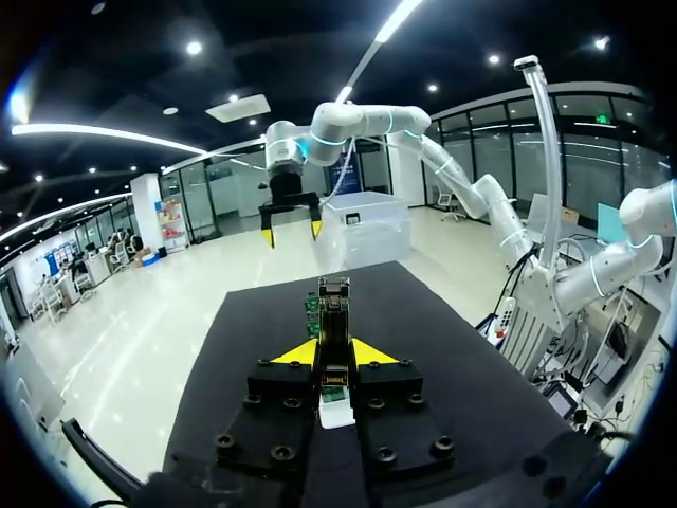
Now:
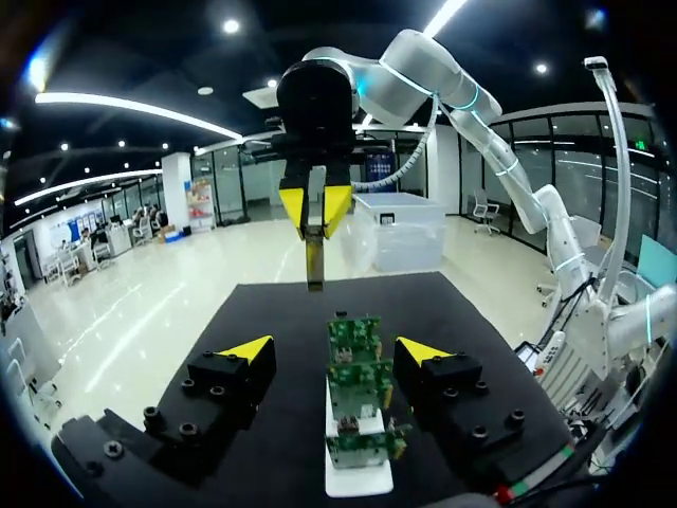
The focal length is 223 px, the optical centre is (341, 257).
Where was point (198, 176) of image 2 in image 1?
[167, 195]
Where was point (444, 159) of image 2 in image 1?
[406, 155]
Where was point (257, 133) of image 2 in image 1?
[221, 147]
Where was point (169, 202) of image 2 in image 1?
[142, 225]
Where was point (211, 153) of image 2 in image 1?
[177, 171]
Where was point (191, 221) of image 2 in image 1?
[166, 242]
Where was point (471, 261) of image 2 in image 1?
[438, 249]
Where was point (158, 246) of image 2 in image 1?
[136, 270]
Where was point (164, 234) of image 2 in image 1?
[141, 257]
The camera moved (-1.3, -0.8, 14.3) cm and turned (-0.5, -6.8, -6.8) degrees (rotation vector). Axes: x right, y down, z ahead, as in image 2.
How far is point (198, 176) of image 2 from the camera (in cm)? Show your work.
In image 1: (167, 195)
Lens distortion: too large to triangulate
Estimated depth ≈ 499.8 cm
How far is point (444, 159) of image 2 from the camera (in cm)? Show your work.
In image 1: (406, 155)
Lens distortion: too large to triangulate
Estimated depth ≈ 450.4 cm
